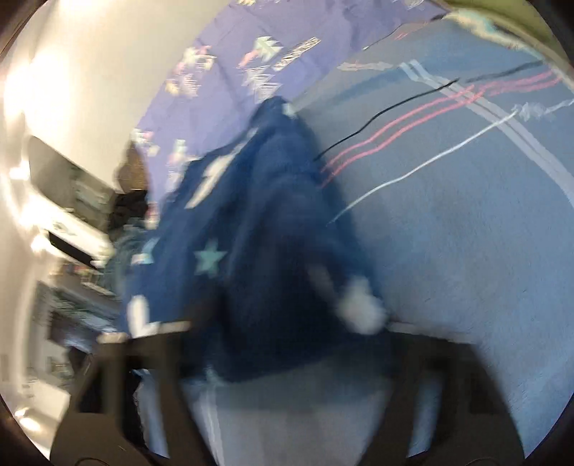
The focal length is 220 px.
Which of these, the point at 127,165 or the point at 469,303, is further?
the point at 127,165

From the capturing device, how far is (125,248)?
2.809ft

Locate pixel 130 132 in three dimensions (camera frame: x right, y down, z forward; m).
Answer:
(-1.055, -0.643, 1.104)

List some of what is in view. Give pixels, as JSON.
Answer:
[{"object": "dark fleece", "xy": [273, 258]}]

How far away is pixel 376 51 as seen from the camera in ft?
1.024

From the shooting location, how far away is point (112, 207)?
3.560 ft

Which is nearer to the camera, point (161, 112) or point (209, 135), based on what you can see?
point (209, 135)

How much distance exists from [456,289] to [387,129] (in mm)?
132

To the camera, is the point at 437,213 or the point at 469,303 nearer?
the point at 469,303

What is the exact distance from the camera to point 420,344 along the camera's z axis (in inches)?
2.42

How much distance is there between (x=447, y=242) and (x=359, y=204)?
0.063 meters

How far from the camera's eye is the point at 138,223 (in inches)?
38.90

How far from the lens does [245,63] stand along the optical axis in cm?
62.2

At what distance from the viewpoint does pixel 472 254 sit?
7.5 cm

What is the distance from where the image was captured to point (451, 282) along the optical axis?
7.7cm

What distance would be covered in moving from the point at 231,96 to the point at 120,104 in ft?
3.287

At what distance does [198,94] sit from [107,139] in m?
0.998

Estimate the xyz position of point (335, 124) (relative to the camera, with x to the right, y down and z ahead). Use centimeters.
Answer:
(4.8, -10.4, 20.2)
